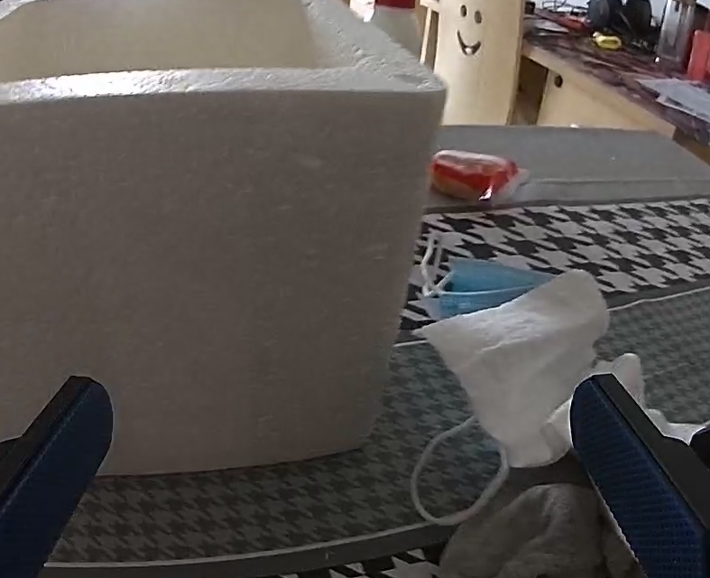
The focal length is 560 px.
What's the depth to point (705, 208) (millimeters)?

roughly 482mm

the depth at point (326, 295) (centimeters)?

roughly 17.2cm

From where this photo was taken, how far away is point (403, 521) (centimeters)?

roughly 21.3cm

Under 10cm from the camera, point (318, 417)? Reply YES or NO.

NO

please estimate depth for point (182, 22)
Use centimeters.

roughly 24.5cm

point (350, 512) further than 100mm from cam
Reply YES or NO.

YES

